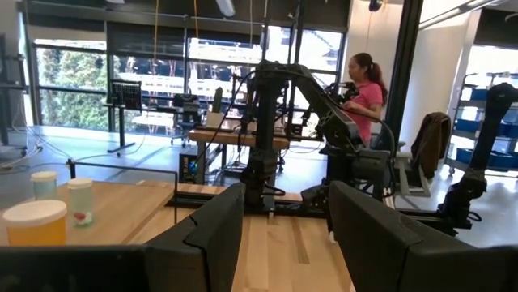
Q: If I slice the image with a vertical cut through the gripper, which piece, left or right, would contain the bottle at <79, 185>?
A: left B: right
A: A
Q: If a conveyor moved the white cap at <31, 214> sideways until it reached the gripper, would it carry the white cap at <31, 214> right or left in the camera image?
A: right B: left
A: A
